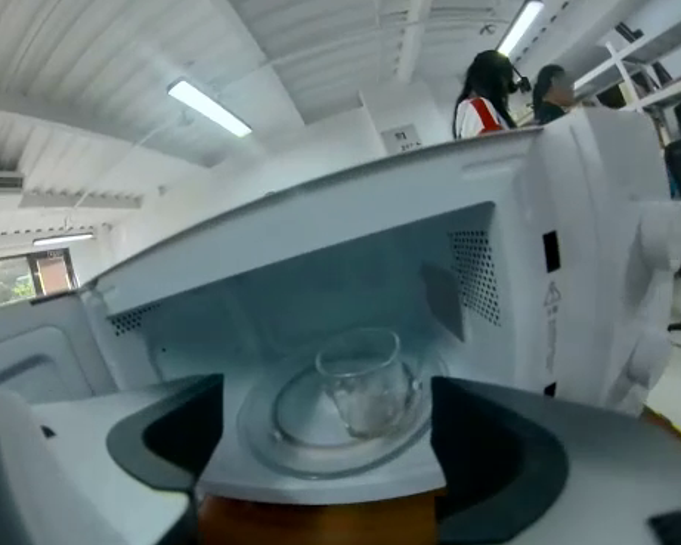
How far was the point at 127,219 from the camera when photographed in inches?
136.33

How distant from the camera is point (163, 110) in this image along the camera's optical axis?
1.652m

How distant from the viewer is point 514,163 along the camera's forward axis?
0.281 feet

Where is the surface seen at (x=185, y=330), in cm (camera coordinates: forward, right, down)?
(24.4, -19.9, 7.6)

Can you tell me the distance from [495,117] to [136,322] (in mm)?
1093

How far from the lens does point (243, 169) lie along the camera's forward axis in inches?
120.82

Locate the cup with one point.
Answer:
(365,381)

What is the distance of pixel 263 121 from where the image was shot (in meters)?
2.619

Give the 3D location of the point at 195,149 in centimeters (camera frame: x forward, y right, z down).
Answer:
(270.0, -216.6, -185.8)

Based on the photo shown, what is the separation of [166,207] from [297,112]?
291.8 centimetres

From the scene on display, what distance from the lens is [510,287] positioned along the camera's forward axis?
10.5 centimetres

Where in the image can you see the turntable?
(299, 421)

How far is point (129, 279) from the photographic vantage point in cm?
10.7

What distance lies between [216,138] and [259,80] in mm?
1230

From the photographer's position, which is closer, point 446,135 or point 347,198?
point 347,198

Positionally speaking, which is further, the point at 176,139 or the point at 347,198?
the point at 176,139

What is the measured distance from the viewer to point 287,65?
1.824m

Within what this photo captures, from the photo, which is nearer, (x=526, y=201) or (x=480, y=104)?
(x=526, y=201)
